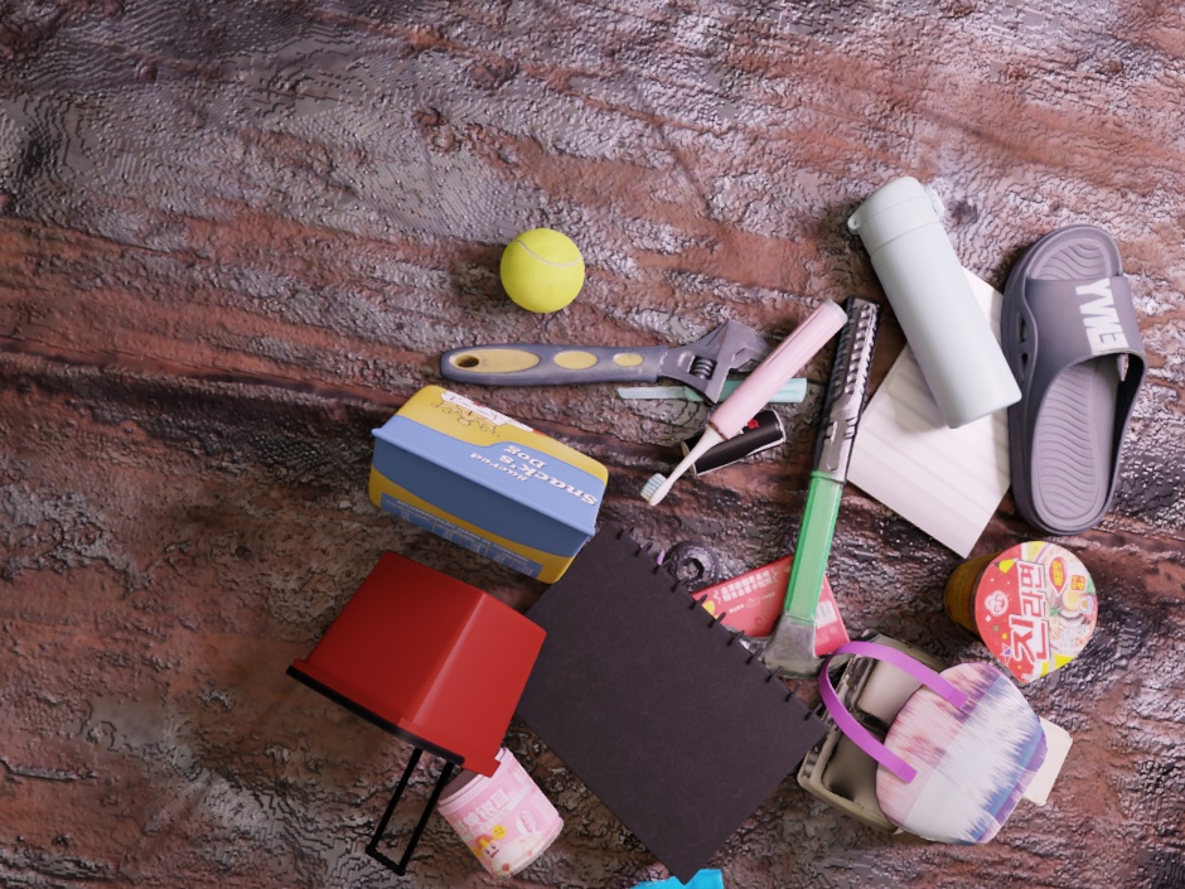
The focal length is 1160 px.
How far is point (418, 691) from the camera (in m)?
0.767
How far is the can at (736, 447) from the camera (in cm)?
94.6
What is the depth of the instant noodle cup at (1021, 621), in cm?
94.0
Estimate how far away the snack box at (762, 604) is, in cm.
94.8
